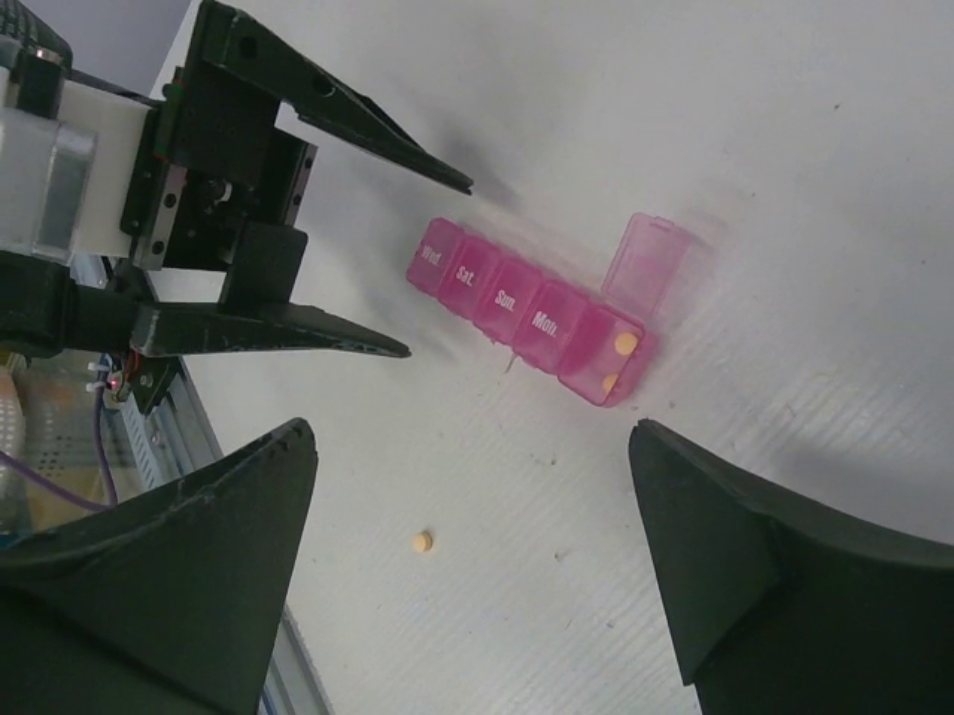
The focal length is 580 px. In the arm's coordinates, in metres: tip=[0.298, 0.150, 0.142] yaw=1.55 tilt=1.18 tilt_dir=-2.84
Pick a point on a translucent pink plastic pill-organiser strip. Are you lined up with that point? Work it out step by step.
Translucent pink plastic pill-organiser strip: pixel (585, 338)
Spot straight below the gripper: (655, 447)
Offset right in the image ≈ -0.020 m
Offset up in the image ≈ 0.047 m
Image right, in the arm's axes = (cos(yaw), sin(yaw)) = (cos(1.55), sin(1.55)) = (0.021, 1.000)
Image up, in the arm's axes = (-sin(yaw), cos(yaw)) = (-1.000, 0.021)
Move = offset right × image right + offset up × image up = -0.020 × (0.021, 1.000) + 0.047 × (-1.000, 0.021) = (-0.047, -0.019) m
Target = tip + move = (0.298, 0.150) + (-0.047, -0.019) = (0.251, 0.131) m
Distance to move = √((-0.047)² + (-0.019)²) = 0.051 m
Lined up (within 0.02 m)? 0.051 ≥ 0.02, so no
